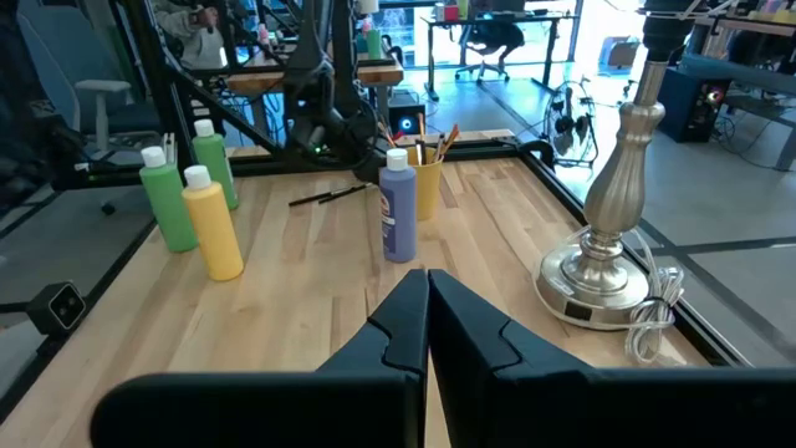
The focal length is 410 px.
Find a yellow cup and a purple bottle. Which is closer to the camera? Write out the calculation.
Yellow cup: at (429, 172), depth ~ 64.1 cm
Purple bottle: at (399, 176), depth ~ 52.6 cm
Depths: 52.6 < 64.1
Closer: purple bottle
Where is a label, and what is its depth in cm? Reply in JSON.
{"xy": [388, 210], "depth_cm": 55.6}
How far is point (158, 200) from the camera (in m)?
0.586
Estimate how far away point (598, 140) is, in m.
2.908
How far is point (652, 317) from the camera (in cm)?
43.8
